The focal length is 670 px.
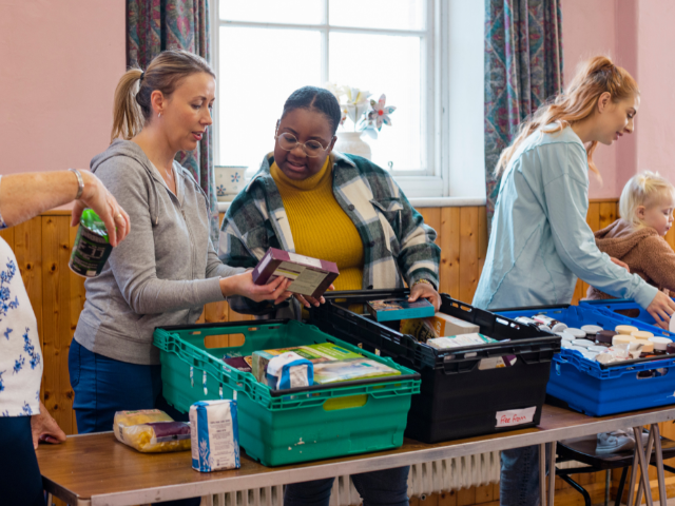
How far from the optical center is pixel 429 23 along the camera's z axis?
3385mm

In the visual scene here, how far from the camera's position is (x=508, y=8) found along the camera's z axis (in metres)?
2.96

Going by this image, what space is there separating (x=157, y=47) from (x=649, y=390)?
1927 millimetres

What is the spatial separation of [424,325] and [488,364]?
0.41 m

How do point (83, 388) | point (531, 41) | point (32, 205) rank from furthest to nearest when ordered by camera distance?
point (531, 41)
point (83, 388)
point (32, 205)

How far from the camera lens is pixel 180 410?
1548 mm

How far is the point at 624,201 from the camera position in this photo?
2.67m

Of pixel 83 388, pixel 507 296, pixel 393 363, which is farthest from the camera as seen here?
pixel 507 296

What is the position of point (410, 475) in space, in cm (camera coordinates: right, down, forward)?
(31, 95, 286)

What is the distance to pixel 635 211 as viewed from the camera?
8.61 ft

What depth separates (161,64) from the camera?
162 cm

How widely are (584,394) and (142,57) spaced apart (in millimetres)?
1870

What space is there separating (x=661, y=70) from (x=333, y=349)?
2739 millimetres

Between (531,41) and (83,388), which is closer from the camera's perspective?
(83,388)

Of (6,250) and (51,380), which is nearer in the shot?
(6,250)

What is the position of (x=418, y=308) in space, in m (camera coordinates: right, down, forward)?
(0.20, 0.14, 1.69)

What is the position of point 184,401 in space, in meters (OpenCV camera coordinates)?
(-0.34, 0.33, 1.51)

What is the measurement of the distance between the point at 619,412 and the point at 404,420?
0.58 m

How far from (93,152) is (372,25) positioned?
157cm

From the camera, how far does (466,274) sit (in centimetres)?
309

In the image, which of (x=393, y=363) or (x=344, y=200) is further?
(x=344, y=200)

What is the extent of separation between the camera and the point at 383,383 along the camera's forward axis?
123 cm

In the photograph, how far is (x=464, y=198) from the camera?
304cm
